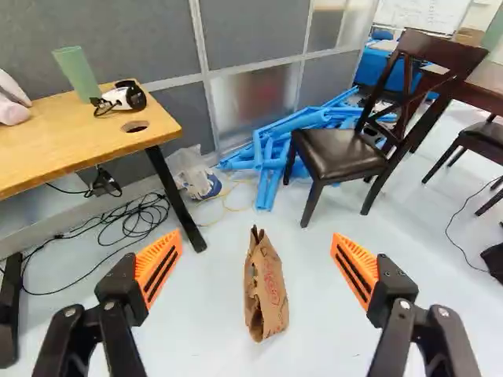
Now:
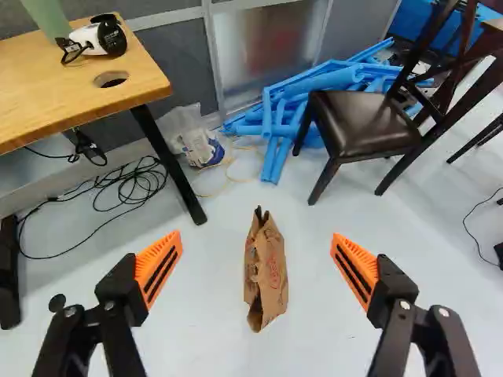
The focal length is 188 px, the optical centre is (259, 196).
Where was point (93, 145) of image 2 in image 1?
[112, 180]
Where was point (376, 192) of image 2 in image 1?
[361, 212]
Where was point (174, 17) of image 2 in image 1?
[180, 81]
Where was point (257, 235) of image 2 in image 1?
[254, 251]
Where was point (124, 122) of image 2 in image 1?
[134, 163]
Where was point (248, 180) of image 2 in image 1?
[244, 208]
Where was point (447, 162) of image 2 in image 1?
[422, 182]
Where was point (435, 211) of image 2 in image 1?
[419, 226]
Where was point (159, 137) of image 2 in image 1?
[167, 172]
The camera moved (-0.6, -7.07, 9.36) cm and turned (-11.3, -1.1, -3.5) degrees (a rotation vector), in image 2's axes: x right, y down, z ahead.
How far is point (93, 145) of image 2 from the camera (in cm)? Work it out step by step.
Match in image 1: (112, 180)
Lens distortion: small
Without the rotation = (112, 180) rotated by (11.3, 1.1, 3.5) degrees = (114, 133)
Parallax in x = 114 - 93 = 21 px
Pixels from centre = 114 - 259 = -145 px
Depth = (focal length * move right - pixels from centre * move ahead) / parallax = (188 * (-0.6) - (-145) * 9.36) / 21 = (-112.8 - (-1357.2)) / 21 = 1244.4 / 21 = 59.3 cm
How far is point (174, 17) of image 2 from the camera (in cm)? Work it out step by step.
Match in image 1: (180, 81)
Lens distortion: small
Without the rotation = (180, 81) rotated by (11.3, 1.1, 3.5) degrees = (181, 18)
Parallax in x = 181 - 174 = 7 px, too small to triangulate
Depth by eye: about 80.7 cm
